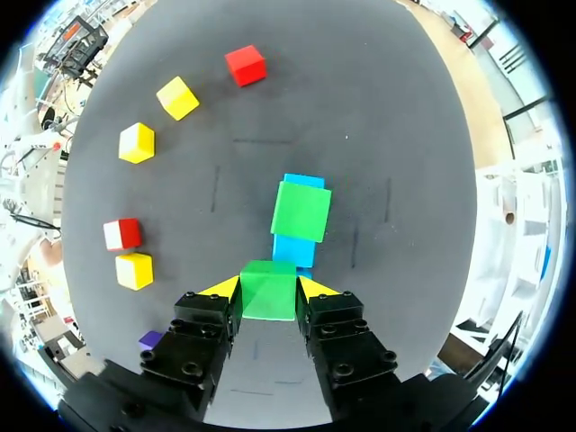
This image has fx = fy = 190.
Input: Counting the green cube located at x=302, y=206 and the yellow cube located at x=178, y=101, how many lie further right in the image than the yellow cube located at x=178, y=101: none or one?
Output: one
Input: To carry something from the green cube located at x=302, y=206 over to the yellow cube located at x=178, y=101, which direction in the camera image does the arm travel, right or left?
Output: left
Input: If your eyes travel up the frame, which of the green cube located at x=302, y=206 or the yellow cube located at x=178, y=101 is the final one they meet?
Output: the yellow cube
